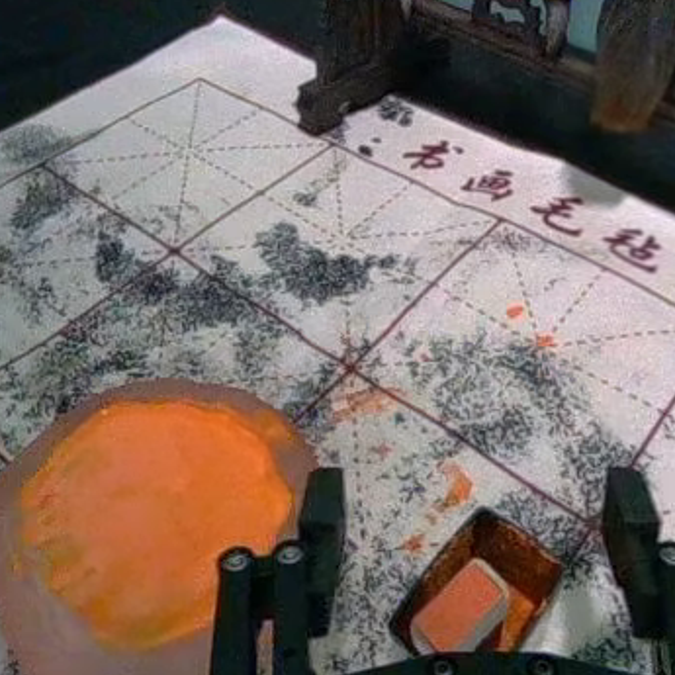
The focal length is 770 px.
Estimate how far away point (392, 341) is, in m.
0.289
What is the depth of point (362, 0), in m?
0.363
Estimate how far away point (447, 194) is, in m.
0.351
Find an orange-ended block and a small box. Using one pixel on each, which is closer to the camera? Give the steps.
Orange-ended block: pixel (456, 613), depth ~ 14.3 cm
Small box: pixel (497, 537), depth ~ 19.3 cm
Depths: 14.3 < 19.3
Closer: orange-ended block
